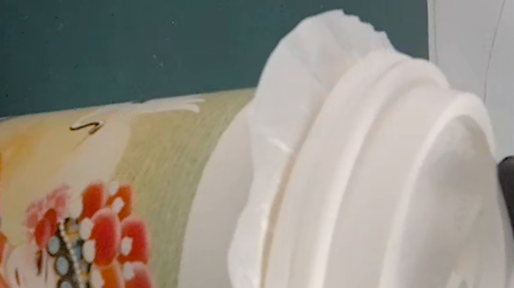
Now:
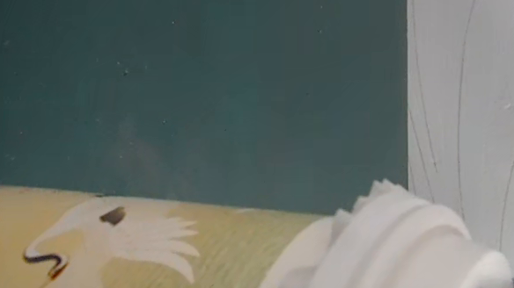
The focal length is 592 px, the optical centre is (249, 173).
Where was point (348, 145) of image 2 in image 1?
hidden
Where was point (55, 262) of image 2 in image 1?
[93, 126]
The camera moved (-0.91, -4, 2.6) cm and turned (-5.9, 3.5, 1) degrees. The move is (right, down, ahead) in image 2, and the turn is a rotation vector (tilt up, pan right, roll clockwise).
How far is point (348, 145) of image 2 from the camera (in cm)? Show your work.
Same point in image 1: hidden, so can't triangulate
Depth by eye ≈ 48.6 cm
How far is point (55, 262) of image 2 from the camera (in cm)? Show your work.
Same point in image 1: (93, 126)
Lens distortion: small, but non-square pixels can throw off triangulation
Depth by eye ≈ 11.1 cm
